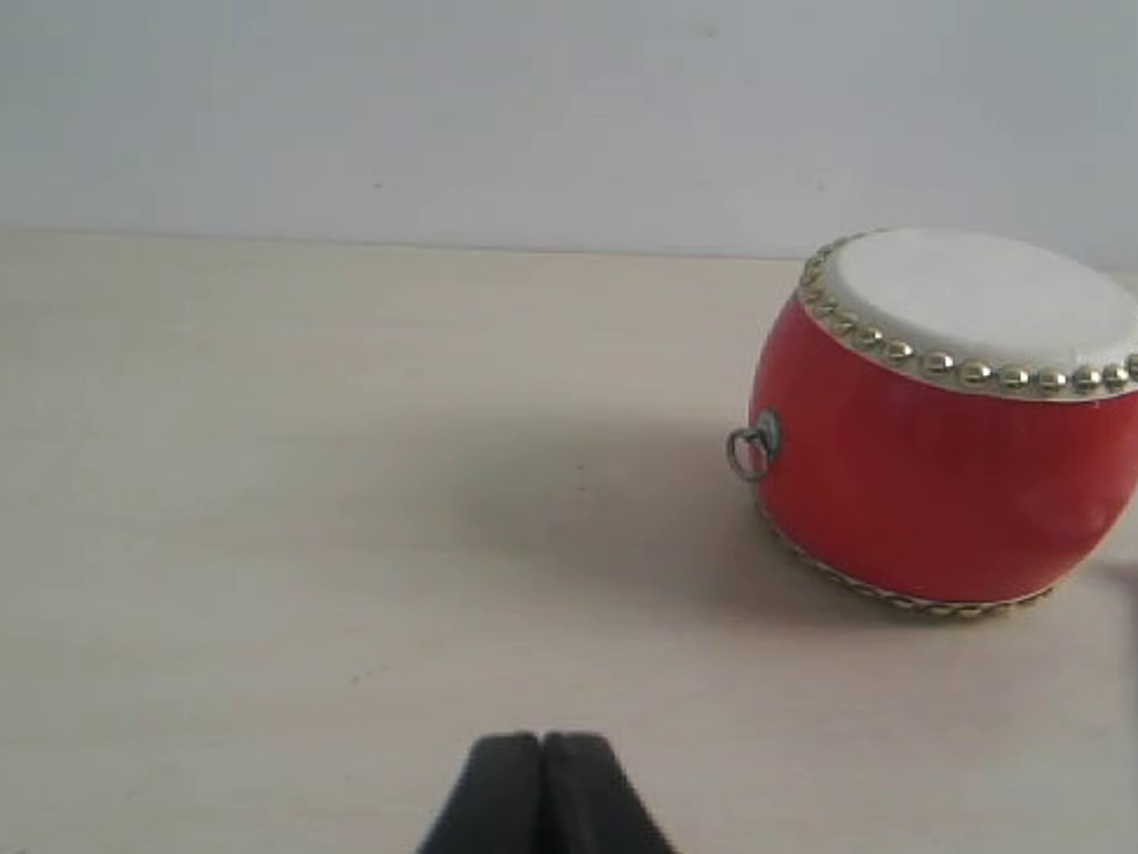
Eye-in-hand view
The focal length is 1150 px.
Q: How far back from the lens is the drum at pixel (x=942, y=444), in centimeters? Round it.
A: 37 cm
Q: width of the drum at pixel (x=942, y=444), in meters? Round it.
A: 0.13 m
